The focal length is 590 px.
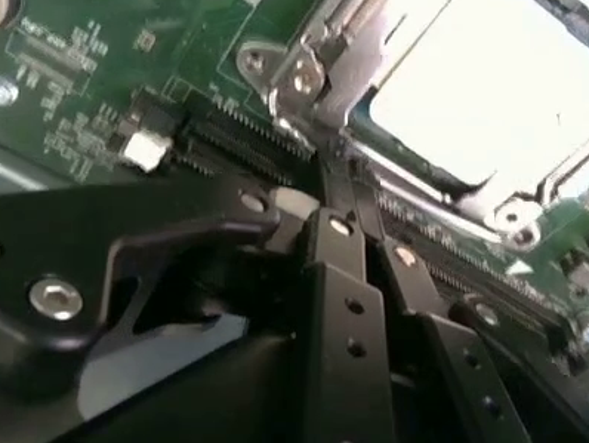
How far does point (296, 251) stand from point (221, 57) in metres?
0.06

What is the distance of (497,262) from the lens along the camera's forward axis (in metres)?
0.18

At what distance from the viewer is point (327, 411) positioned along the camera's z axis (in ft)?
0.23

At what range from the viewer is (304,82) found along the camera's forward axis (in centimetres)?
14.5

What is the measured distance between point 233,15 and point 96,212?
7.4cm

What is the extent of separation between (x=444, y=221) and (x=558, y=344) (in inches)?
2.29

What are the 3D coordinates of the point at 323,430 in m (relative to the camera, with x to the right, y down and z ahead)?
(0.003, 0.023, 0.066)

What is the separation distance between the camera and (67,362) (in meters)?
0.07

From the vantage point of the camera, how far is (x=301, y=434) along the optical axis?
0.07 m

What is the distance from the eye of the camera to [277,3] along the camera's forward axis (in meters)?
0.14

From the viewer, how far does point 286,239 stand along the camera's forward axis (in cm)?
11.6

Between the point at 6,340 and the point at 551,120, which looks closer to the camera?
the point at 6,340

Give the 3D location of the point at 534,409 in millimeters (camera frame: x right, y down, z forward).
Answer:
(41, 32, 100)

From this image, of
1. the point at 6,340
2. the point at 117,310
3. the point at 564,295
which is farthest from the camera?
the point at 564,295

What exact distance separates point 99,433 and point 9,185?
0.397 feet

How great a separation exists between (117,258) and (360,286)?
40 millimetres

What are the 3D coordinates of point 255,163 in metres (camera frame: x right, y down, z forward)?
(-0.011, -0.016, 0.163)

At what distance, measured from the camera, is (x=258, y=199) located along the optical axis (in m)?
0.11

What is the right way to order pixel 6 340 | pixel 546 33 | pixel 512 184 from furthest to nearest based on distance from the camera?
pixel 512 184
pixel 546 33
pixel 6 340

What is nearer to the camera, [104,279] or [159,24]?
[104,279]

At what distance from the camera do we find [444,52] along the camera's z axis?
13.6cm

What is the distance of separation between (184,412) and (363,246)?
5.9 centimetres

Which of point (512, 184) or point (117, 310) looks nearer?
point (117, 310)
